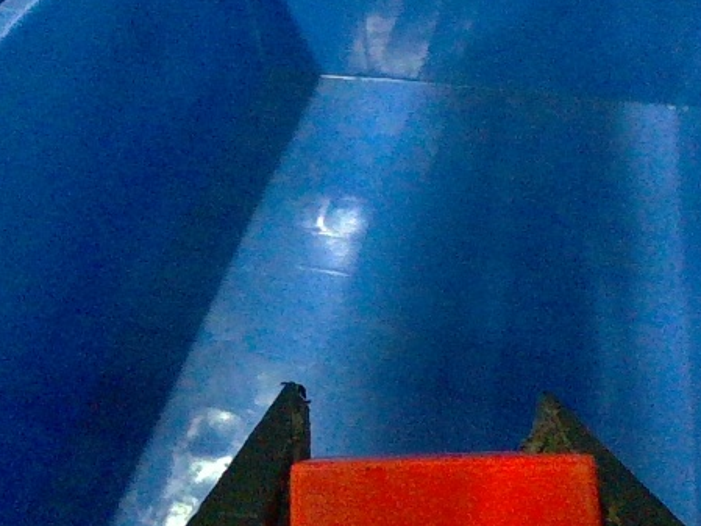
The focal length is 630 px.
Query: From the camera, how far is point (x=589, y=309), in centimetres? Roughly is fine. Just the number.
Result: 34
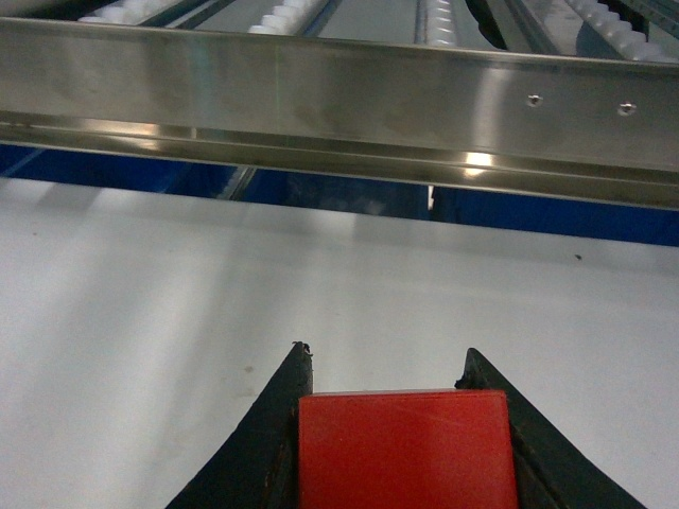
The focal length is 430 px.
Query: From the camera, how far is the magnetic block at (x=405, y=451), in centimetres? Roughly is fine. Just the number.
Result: 7
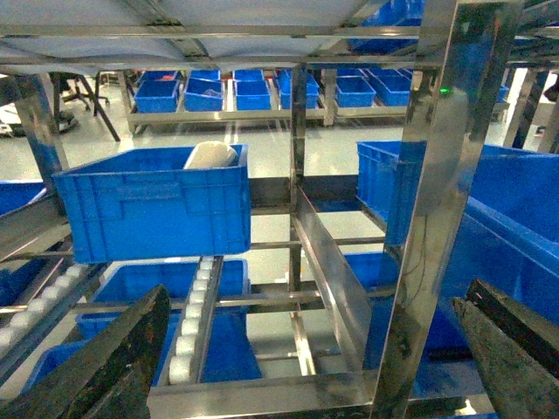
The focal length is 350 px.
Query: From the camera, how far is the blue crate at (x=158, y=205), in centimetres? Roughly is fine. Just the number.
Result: 60
